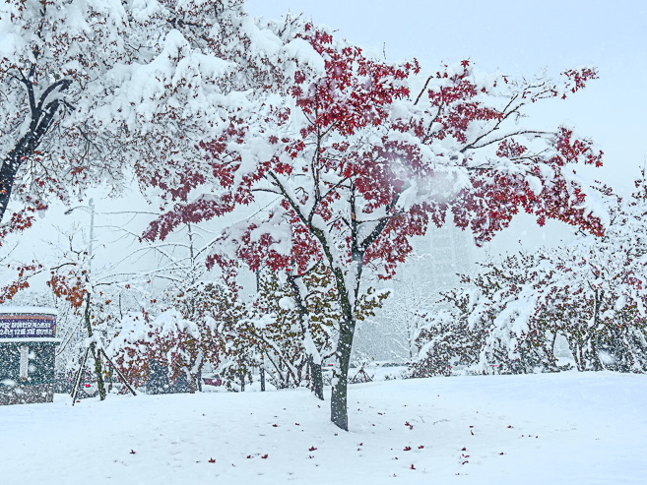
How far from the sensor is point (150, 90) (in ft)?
22.9

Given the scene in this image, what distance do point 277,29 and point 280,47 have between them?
4.80 feet

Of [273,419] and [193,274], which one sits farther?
[193,274]

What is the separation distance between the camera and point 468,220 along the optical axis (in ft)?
34.0

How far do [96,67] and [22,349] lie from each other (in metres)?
13.5

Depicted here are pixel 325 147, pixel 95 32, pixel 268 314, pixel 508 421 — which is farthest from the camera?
pixel 268 314

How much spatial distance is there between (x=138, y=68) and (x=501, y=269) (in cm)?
2017

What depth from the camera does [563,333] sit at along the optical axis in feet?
68.6

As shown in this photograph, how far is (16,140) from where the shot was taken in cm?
770

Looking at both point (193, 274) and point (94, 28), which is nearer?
point (94, 28)

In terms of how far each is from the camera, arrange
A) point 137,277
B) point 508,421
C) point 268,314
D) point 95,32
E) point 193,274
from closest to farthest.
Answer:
point 95,32 → point 508,421 → point 268,314 → point 137,277 → point 193,274

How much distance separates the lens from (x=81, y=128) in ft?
26.6

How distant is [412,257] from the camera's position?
45.7 ft

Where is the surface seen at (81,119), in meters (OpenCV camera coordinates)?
(-3.30, -1.68, 7.48)

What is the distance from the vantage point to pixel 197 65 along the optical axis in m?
7.24

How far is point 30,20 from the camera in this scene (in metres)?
6.77

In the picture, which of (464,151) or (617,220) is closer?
(464,151)

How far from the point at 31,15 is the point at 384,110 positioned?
5419 mm

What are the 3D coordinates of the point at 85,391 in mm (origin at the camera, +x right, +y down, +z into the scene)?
(-9254, 5795, 21735)

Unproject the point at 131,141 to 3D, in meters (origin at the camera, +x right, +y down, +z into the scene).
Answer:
(-2.91, -1.54, 8.42)

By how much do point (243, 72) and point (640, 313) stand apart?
1410 cm

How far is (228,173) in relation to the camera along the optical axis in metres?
9.30

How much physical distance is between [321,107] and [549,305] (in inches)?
532
